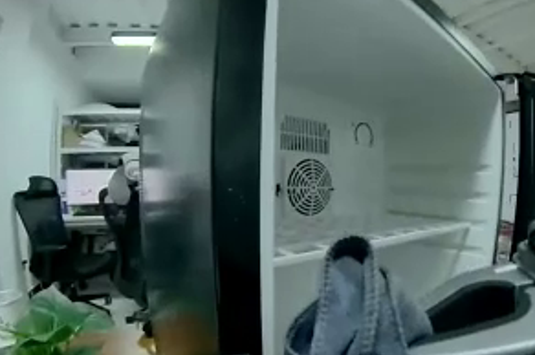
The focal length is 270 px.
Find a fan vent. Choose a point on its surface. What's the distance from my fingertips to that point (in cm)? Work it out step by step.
Where the fingertips would meet: pixel (323, 341), depth: about 11.0 cm
Fan vent: pixel (306, 187), depth: about 38.6 cm
Forward = object depth - fingertip depth = 38.6 - 11.0 = 27.6 cm
Right of the fingertips: about -0.4 cm
Down from the fingertips: about -9.2 cm
Straight-line distance = sqrt(forward^2 + right^2 + down^2) = sqrt(27.6^2 + (-0.4)^2 + (-9.2)^2) = 29.1 cm
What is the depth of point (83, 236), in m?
2.367
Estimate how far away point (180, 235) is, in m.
0.150
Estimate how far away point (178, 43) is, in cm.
13.2
